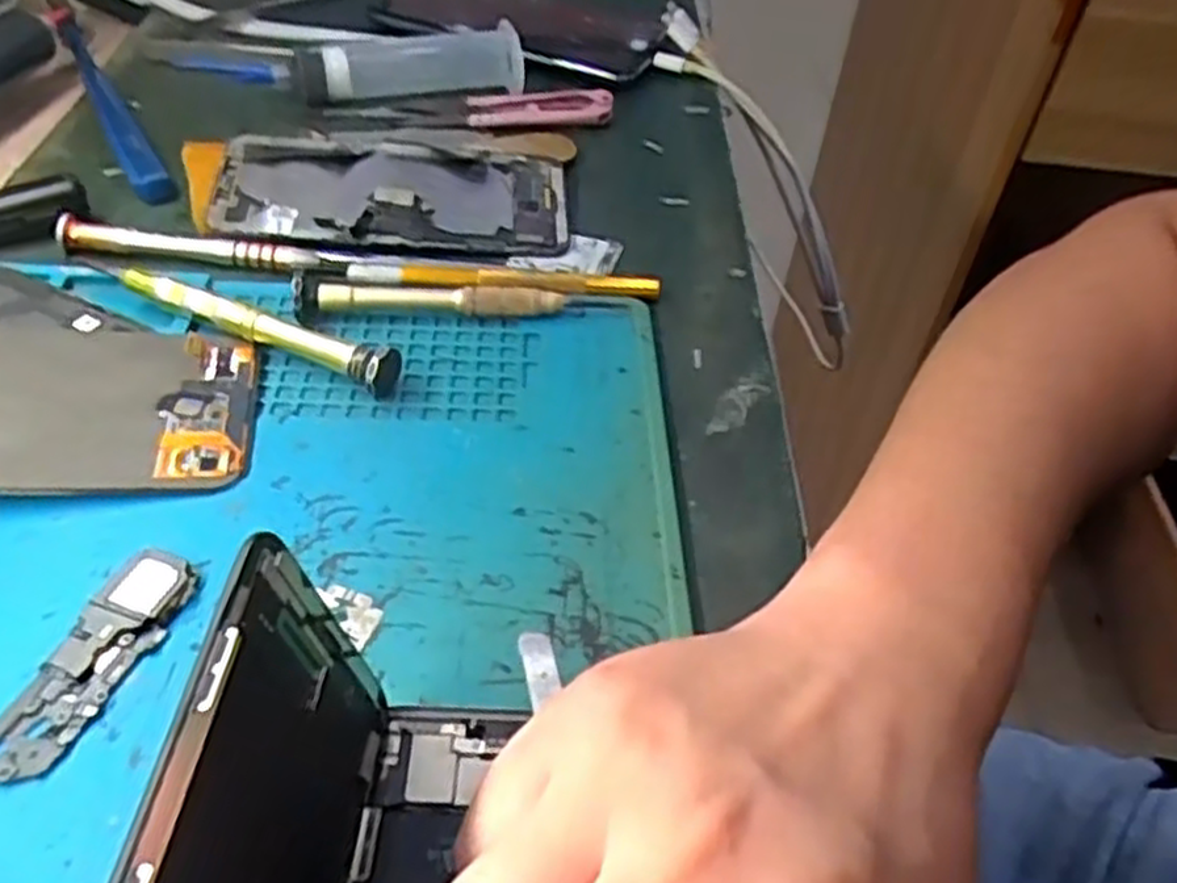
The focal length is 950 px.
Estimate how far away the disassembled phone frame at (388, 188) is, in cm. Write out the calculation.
Edge pixels: (214, 188), (567, 209)
True size across the view ~ 14.5 cm
Size in pixels = sqrt((567 - 214)**2 + (209 - 188)**2) = 354 px
Distance from the camera = focal length * true size / size in pixels = 950 * 14.5 / 354 = 38.9 cm
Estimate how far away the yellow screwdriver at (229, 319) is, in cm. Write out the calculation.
Edge pixels: (94, 266), (394, 393)
True size across the view ~ 10.8 cm
Size in pixels = sqrt((394 - 94)**2 + (393 - 266)**2) = 326 px
Distance from the camera = focal length * true size / size in pixels = 950 * 10.8 / 326 = 31.5 cm
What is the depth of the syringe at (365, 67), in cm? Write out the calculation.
Edge pixels: (171, 65), (521, 43)
True size across the view ~ 16.7 cm
Size in pixels = sqrt((521 - 171)**2 + (65 - 43)**2) = 351 px
Distance from the camera = focal length * true size / size in pixels = 950 * 16.7 / 351 = 45.2 cm
